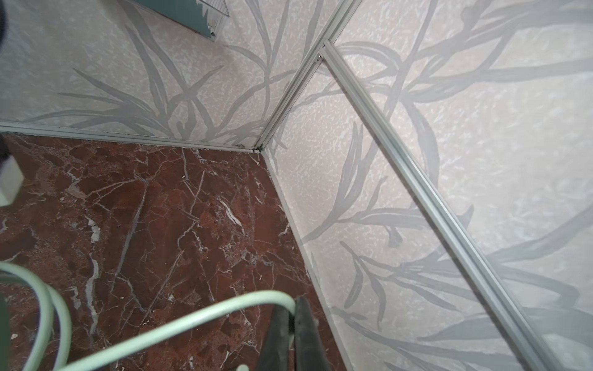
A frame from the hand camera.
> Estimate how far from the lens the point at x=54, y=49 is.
About 40.0 cm from the camera.
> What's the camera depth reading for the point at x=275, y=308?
Roughly 8.2 cm from the viewpoint.
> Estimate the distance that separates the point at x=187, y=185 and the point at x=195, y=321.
Just about 51.5 cm.
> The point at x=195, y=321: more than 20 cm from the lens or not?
no
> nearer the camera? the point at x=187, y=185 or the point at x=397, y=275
Going with the point at x=397, y=275.
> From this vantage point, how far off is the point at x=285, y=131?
The camera is 74.8 cm from the point at x=285, y=131.
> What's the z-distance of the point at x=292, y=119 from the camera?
That's 72.1 cm.
